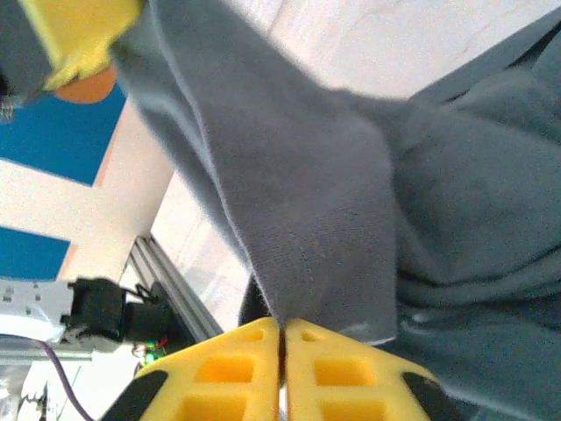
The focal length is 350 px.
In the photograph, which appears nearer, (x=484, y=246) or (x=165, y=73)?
(x=165, y=73)

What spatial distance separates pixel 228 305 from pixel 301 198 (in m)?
0.34

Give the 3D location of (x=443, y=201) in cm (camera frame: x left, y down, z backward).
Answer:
(-9.2, -0.5, -19.2)

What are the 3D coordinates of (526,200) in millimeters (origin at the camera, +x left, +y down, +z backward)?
(-123, -5, -170)

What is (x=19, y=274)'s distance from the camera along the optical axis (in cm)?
68.0

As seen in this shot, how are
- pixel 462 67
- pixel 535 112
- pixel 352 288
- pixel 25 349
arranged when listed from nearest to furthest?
1. pixel 352 288
2. pixel 535 112
3. pixel 462 67
4. pixel 25 349

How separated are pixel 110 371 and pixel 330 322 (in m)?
0.69

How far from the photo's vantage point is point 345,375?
0.07 meters

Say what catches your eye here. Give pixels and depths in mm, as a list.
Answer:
- t-shirt [307,202]: 118 mm

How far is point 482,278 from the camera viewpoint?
0.18m

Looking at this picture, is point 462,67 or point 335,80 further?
point 335,80

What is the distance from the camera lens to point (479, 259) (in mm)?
178

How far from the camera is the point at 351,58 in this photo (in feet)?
1.26

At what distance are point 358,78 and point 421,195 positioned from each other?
21.1 centimetres

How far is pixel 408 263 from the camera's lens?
7.62 inches

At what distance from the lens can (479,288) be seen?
0.583 feet

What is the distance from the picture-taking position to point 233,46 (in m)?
0.14

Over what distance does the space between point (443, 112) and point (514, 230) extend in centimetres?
7.8
